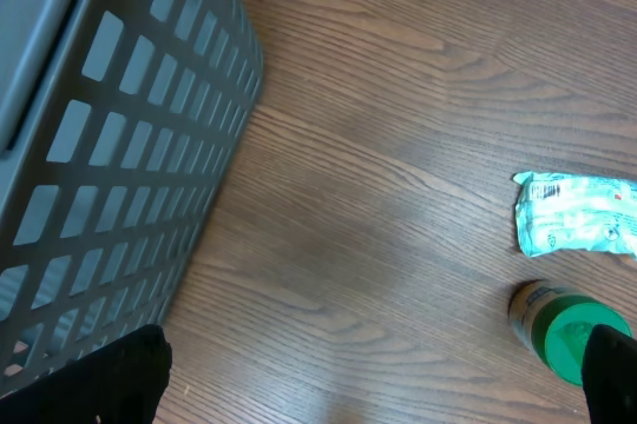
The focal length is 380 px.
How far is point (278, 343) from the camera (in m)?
0.392
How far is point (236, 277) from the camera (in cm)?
39.3
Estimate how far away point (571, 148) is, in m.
0.365
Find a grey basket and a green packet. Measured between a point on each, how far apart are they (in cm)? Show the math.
Grey basket: at (98, 189), depth ≈ 18.1 cm
Green packet: at (580, 212), depth ≈ 33.8 cm
Gap in the image plane ≈ 32.2 cm
Depth gap = 33.8 - 18.1 = 15.7 cm
Distance = √(gap in the image plane² + depth gap²) = √(32.2² + 15.7²) = 35.8 cm
